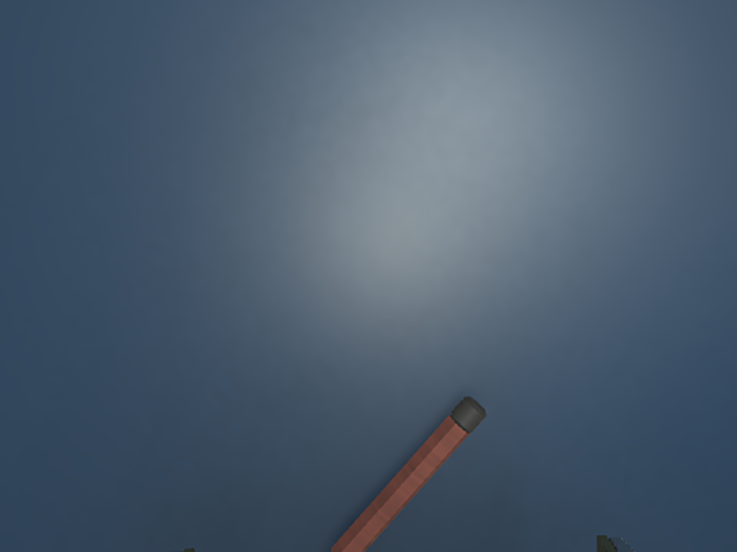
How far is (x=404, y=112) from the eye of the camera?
228 mm

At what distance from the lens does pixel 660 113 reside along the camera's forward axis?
0.225 meters

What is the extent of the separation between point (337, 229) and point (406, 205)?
0.024 metres

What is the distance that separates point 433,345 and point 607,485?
76mm

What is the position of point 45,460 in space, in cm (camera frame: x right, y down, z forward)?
(-10.8, 6.2, 24.8)

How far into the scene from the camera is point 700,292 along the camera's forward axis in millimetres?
232

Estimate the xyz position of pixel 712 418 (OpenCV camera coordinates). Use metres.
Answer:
(0.114, 0.047, 0.238)

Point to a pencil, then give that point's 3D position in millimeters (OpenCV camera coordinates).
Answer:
(401, 489), at (11, 69, 236)

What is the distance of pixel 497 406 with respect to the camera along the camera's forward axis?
0.786 ft

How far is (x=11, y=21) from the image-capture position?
0.229 meters

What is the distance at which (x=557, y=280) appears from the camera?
0.233 m

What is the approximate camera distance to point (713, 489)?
0.790 ft

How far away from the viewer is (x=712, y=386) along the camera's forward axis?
23.6 centimetres

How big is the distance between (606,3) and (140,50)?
14.6cm
